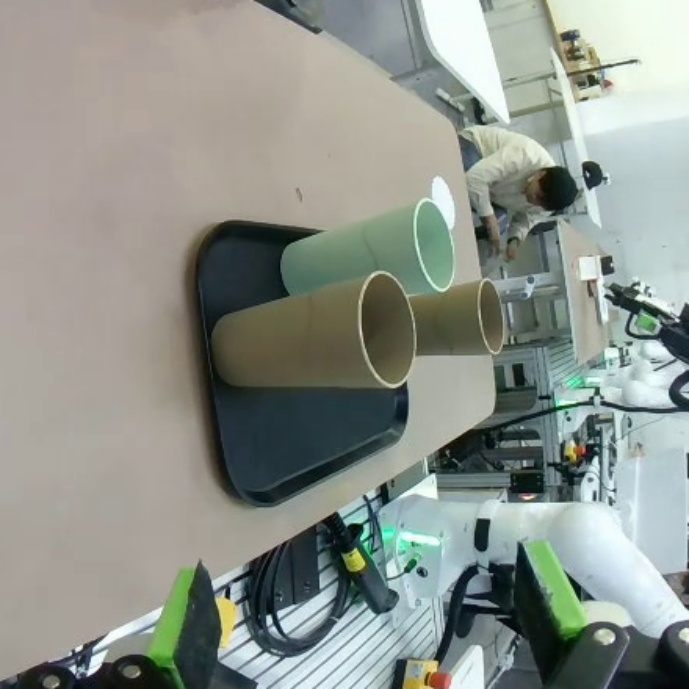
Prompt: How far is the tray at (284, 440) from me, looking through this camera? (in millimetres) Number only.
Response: 549

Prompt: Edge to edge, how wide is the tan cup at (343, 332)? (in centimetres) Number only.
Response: 7.1

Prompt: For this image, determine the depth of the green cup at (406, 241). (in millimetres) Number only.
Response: 478

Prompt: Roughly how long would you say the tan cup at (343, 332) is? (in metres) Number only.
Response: 0.167

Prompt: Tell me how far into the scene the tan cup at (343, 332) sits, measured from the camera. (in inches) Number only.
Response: 15.2

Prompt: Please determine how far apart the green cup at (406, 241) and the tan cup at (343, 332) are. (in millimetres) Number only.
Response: 132

